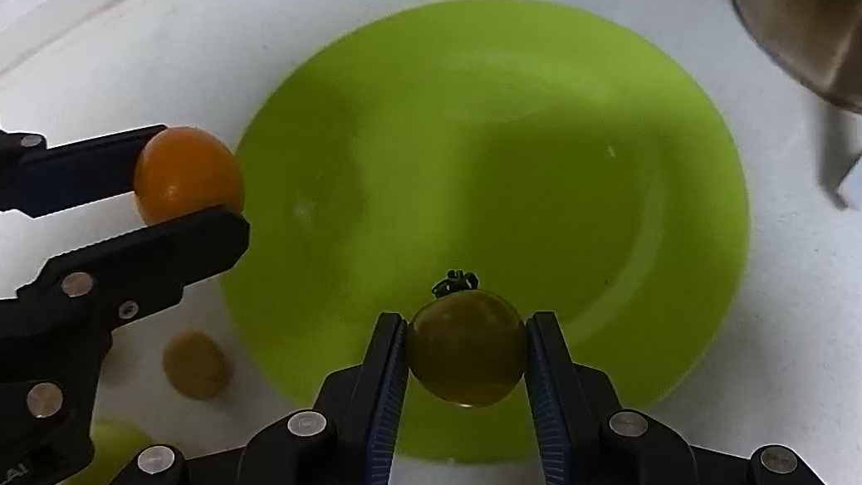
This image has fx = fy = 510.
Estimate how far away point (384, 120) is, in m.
0.240
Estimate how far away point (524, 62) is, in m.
0.249
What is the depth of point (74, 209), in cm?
23.7
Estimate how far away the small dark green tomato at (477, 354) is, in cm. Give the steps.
Physical size ≈ 2.8 cm
Endpoints: (421, 308), (515, 385)
Apparent size = √((515 − 421)² + (385 − 308)²) = 122 px
Depth = focal length × physical size / apparent size = 510 × 2.8 / 122 = 11.7 cm
